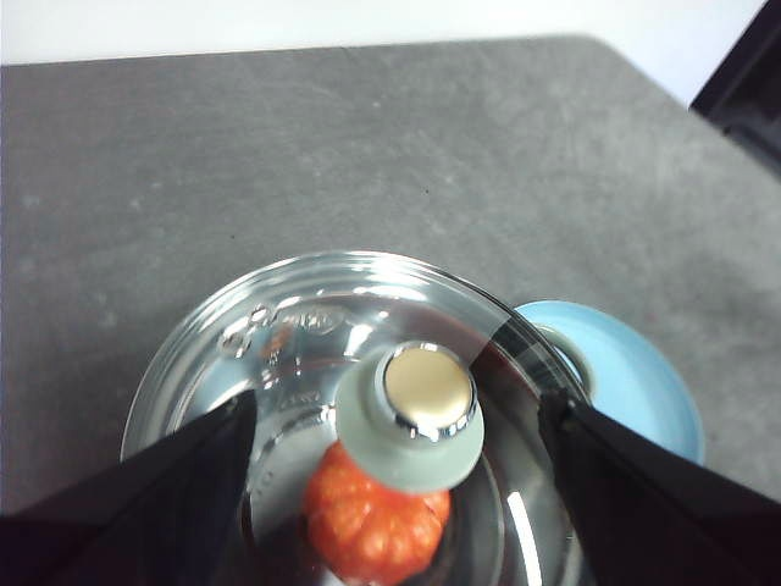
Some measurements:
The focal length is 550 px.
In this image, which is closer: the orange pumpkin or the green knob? In the depth comparison of the orange pumpkin and the green knob, the closer one is the green knob.
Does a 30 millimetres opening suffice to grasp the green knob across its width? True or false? False.
